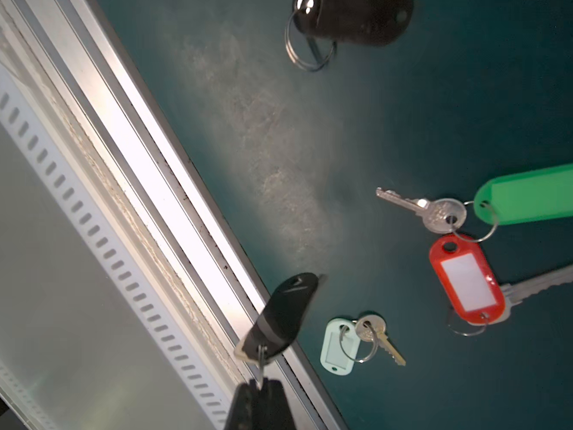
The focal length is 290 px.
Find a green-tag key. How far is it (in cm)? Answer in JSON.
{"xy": [572, 189], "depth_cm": 12.2}
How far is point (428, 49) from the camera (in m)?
0.123
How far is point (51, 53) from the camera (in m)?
0.188
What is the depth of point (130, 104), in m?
0.182
